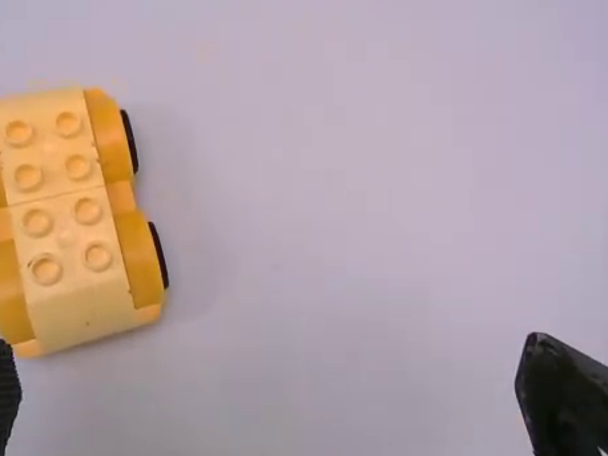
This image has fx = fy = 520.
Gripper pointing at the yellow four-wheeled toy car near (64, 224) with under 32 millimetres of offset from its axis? no
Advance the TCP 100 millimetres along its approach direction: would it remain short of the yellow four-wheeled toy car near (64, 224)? no
